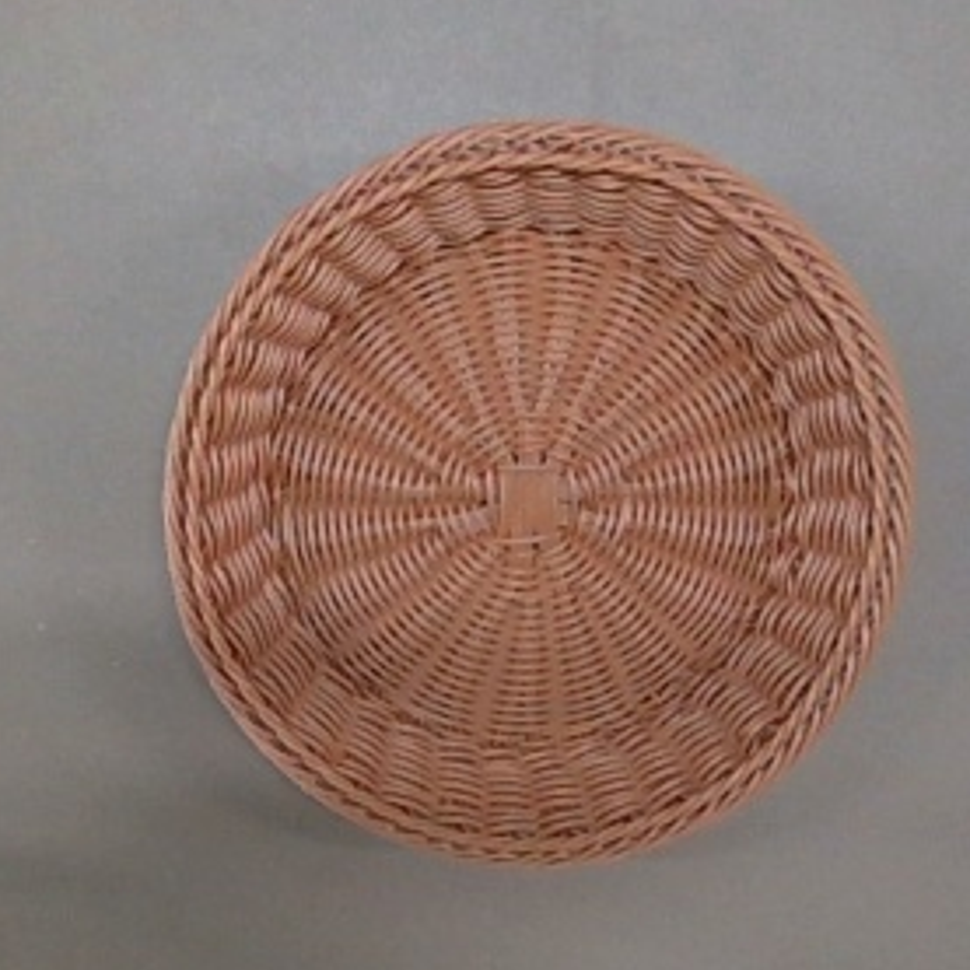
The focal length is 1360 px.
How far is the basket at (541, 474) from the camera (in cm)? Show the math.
Physical span ≈ 29.1 cm
Opposite edges: (166, 493), (908, 493)
Span in pixels = 908 − 166 = 742 px
Distance from the camera = focal length × physical span / span in pixels = 1360 × 29.1 / 742 = 53.3 cm
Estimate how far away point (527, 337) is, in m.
0.558
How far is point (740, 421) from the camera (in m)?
0.568
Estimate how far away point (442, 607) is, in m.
0.584
